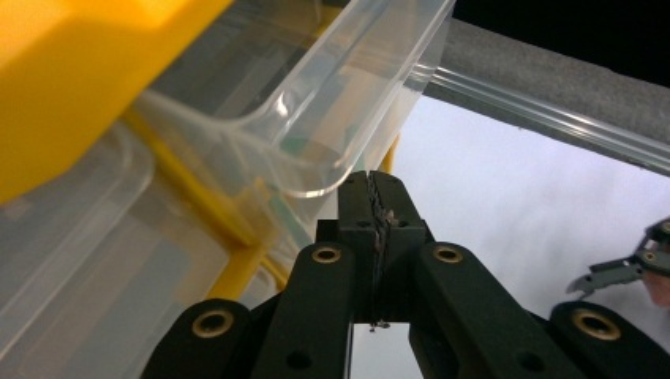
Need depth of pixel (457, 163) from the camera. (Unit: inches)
Roughly 15.0 inches.
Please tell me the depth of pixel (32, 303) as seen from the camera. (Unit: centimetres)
4.9 centimetres, roughly.
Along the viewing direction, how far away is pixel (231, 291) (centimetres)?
The depth is 10.7 centimetres.
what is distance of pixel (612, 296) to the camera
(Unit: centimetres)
The camera is 31.1 centimetres from pixel (612, 296).
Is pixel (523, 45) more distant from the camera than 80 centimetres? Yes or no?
Yes.
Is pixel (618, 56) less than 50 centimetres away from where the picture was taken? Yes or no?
No.
